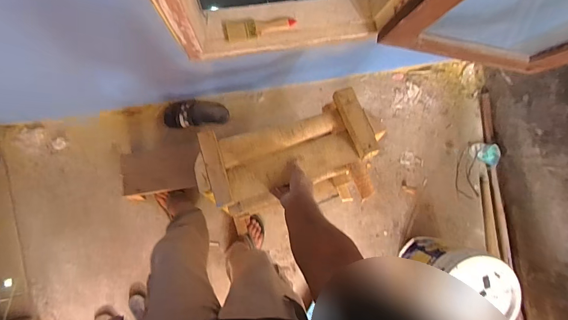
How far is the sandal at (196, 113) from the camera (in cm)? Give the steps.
Opposite edges: (163, 117), (228, 110)
Physical span parallel to the image plane ~ 26.3 cm
Span in the image = sqrt((228 - 163)**2 + (117 - 110)**2) = 65 px
Focal length ~ 330 px
Depth = focal length * physical span / span in the image = 330 * 26.3 / 65 = 133.5 cm
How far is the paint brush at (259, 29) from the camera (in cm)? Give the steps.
Opposite edges: (223, 31), (296, 24)
Physical span parallel to the image plane ~ 18.4 cm
Span in the image = sqrt((296 - 223)**2 + (31 - 24)**2) = 73 px
Depth = focal length * physical span / span in the image = 330 * 18.4 / 73 = 83.2 cm
